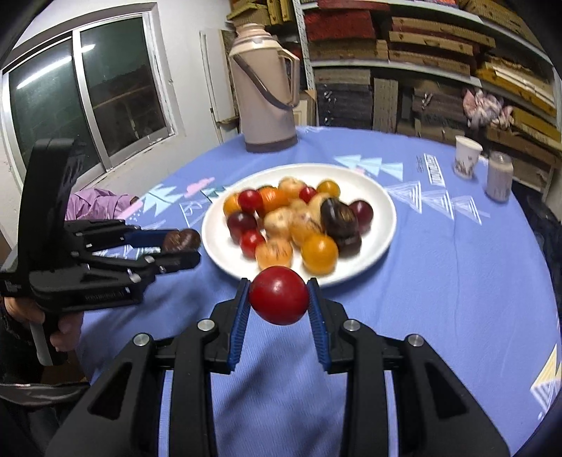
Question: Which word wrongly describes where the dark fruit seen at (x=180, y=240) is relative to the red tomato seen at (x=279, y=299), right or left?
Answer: Right.

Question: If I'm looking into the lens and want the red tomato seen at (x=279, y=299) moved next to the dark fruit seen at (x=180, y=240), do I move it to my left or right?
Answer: Right.

